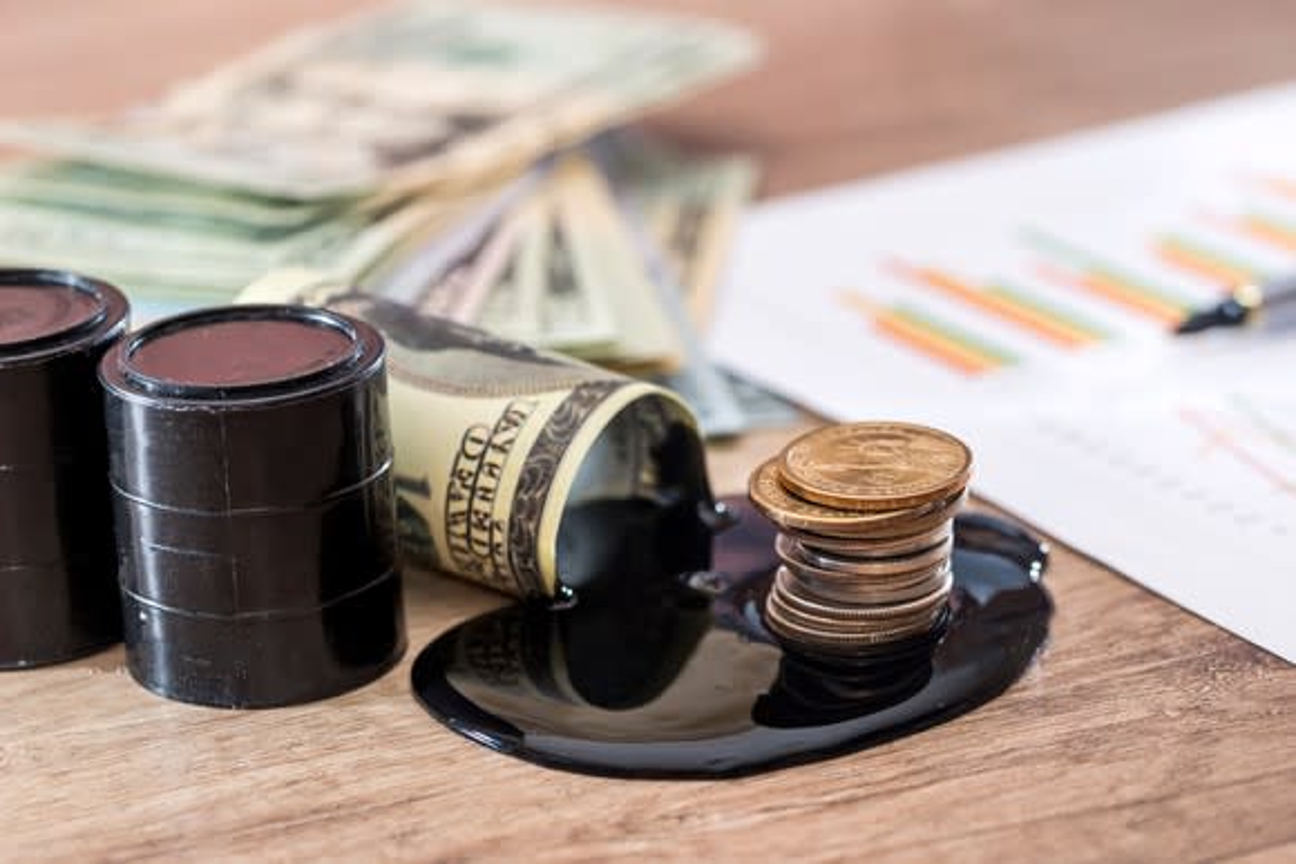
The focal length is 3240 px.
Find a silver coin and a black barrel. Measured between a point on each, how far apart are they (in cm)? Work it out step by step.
Silver coin: at (847, 635), depth: about 44.1 cm
Black barrel: at (253, 503), depth: about 42.5 cm
Difference across the image: about 8.1 cm
Depth difference = 44.1 - 42.5 = 1.6 cm
Straight-line distance = sqrt(difference across the image^2 + depth difference^2) = sqrt(8.1^2 + 1.6^2) = 8.3 cm
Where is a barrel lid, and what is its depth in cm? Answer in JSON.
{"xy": [242, 353], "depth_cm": 43.5}
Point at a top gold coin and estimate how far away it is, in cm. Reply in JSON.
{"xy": [874, 465], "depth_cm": 43.9}
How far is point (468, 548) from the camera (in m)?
0.465
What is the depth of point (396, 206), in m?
0.596
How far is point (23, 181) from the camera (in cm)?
60.7
